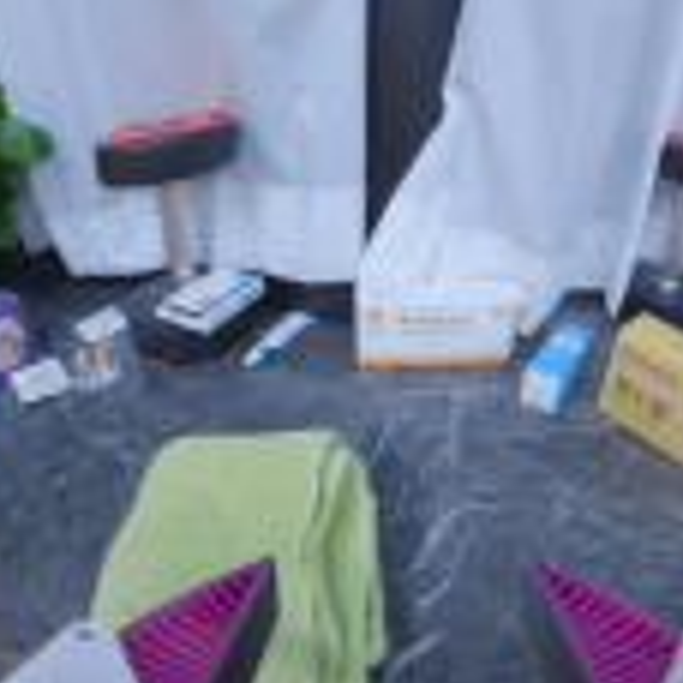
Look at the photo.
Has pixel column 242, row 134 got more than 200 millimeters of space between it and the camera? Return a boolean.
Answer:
true
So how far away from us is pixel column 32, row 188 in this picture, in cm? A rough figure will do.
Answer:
64 centimeters
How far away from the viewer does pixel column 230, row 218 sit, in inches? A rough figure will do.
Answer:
25 inches
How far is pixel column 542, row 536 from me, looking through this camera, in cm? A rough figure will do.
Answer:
38 centimeters
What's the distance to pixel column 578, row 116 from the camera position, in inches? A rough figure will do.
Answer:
18 inches
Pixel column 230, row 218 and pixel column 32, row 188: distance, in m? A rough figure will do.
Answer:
0.33 meters
